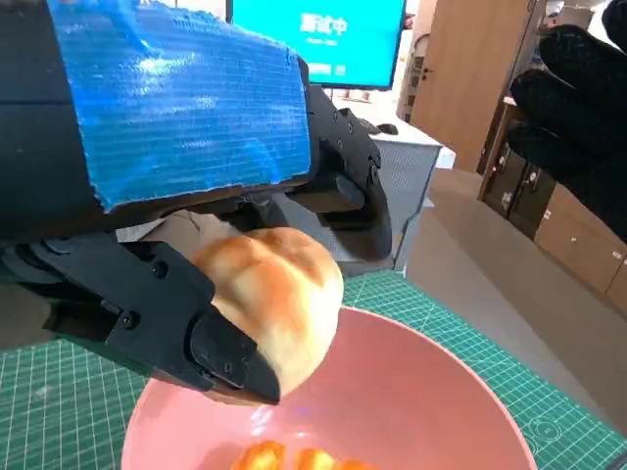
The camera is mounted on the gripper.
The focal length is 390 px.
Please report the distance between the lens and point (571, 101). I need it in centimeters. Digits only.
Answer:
17.6
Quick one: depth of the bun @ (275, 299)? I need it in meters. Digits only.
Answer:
0.118
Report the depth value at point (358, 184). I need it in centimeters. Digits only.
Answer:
12.5
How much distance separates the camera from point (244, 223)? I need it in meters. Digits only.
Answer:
0.156
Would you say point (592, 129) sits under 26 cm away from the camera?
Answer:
yes
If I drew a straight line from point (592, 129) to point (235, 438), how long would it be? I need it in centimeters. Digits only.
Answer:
25.7
